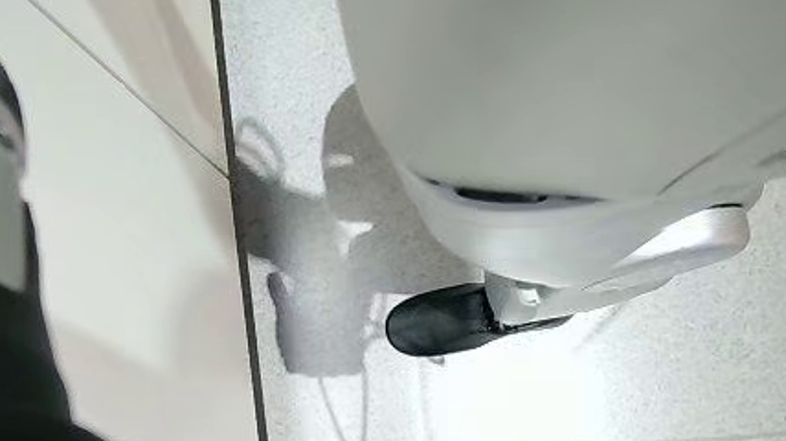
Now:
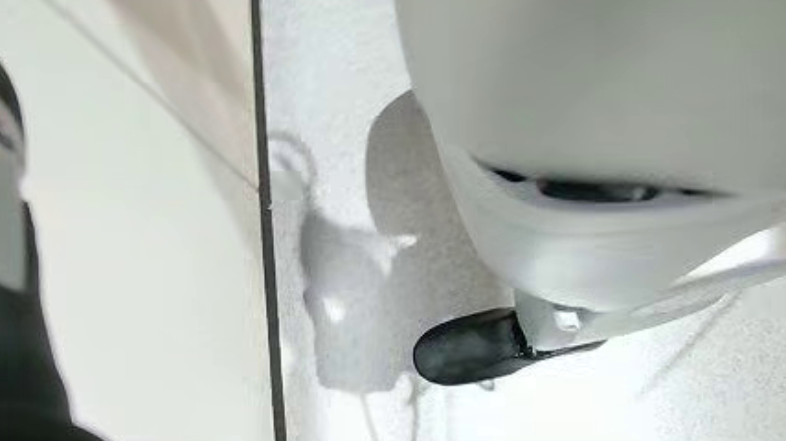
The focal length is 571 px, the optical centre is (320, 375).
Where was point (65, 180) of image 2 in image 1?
[45, 177]
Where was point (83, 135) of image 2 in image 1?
[59, 129]
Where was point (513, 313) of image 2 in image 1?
[482, 288]
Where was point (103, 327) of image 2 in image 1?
[90, 323]
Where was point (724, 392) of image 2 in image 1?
[678, 360]
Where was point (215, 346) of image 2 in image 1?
[196, 336]
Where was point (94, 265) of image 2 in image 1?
[78, 261]
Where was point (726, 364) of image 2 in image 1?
[679, 334]
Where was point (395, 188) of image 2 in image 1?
[363, 172]
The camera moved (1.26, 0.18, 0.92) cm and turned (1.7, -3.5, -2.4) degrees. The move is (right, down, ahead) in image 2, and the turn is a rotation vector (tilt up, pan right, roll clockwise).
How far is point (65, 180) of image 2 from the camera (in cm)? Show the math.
In image 1: (45, 177)
Lens distortion: small
Without the rotation = (45, 177) rotated by (-1.7, 3.5, 2.4) degrees = (97, 191)
Shift in x = 97 - 65 = 32 px
Pixels from centre = 97 - 320 = -223 px
Depth = (focal length × move right - pixels from centre × move ahead) / shift = (571 × 1.26 - (-223) × 0.92) / 32 = (719.46 - (-205.16)) / 32 = 924.62 / 32 = 28.9 cm
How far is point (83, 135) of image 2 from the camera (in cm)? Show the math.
In image 1: (59, 129)
Lens distortion: small
Without the rotation = (59, 129) rotated by (-1.7, 3.5, 2.4) degrees = (113, 145)
Shift in x = 113 - 83 = 30 px
Pixels from centre = 113 - 320 = -207 px
Depth = (focal length × move right - pixels from centre × move ahead) / shift = (571 × 1.26 - (-207) × 0.92) / 30 = (719.46 - (-190.44)) / 30 = 909.9 / 30 = 30.3 cm
